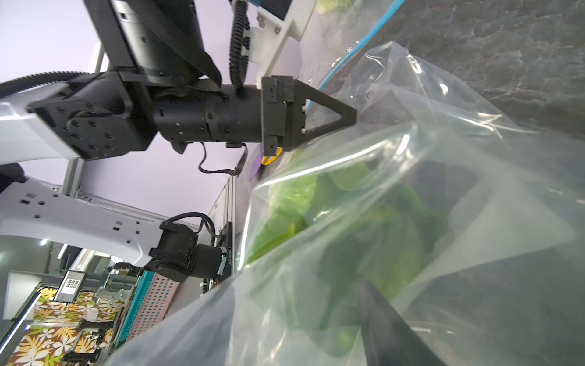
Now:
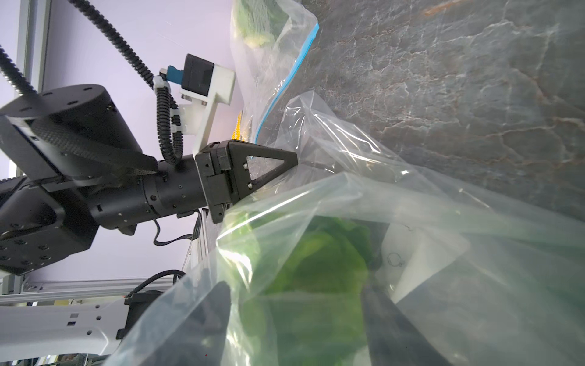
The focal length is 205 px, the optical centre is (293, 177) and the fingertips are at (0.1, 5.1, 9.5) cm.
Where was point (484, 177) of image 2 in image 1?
out of view
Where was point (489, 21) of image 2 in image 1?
out of view
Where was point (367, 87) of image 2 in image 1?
[462, 55]
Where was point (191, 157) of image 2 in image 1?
[253, 86]
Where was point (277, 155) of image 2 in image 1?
[337, 106]
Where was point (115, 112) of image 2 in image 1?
[194, 12]
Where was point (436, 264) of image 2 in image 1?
[516, 245]
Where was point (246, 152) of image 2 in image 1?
[307, 93]
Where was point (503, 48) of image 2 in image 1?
out of view
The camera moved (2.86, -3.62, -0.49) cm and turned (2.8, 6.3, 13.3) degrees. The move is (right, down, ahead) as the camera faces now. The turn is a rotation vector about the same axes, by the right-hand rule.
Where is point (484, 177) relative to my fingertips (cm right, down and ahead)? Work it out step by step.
Same point in image 1: out of view, so can't triangulate
Depth by eye: about 11.8 cm
Right of the camera = (x - centre x) * depth / focal length = (484 - 293) * 11.8 / 205 = 11.0 cm
Down from the camera = (y - centre y) * depth / focal length = (177 - 177) * 11.8 / 205 = 0.0 cm
Offset = (right, down, depth) - fingertips = (11.0, 0.0, 11.8) - (0.1, 5.1, 9.5) = (10.9, -5.1, 2.3) cm
Between the fingers? no
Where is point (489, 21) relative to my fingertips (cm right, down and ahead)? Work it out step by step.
Same point in image 1: out of view, so can't triangulate
Depth by eye: about 13.2 cm
Right of the camera: about 12.7 cm
Down from the camera: about -9.4 cm
Offset = (right, down, depth) - fingertips = (12.7, -9.4, 13.2) - (0.1, 5.1, 9.5) = (12.6, -14.5, 3.7) cm
Between the fingers? no
